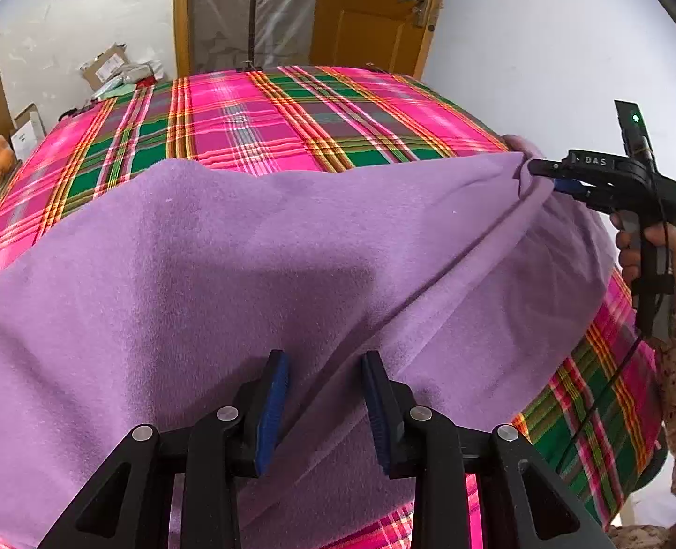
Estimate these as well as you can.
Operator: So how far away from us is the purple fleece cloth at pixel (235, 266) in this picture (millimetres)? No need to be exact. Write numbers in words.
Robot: One hundred twenty-one millimetres.
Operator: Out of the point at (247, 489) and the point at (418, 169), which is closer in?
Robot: The point at (247, 489).
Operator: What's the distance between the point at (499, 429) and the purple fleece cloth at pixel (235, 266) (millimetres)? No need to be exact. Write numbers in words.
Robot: One hundred seventeen millimetres.
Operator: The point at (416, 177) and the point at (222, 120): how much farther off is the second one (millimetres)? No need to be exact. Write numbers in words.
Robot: Seventy-three millimetres.
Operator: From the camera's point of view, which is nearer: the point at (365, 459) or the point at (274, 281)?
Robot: The point at (365, 459).
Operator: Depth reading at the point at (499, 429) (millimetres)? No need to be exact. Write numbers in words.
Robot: Sixty-five millimetres.
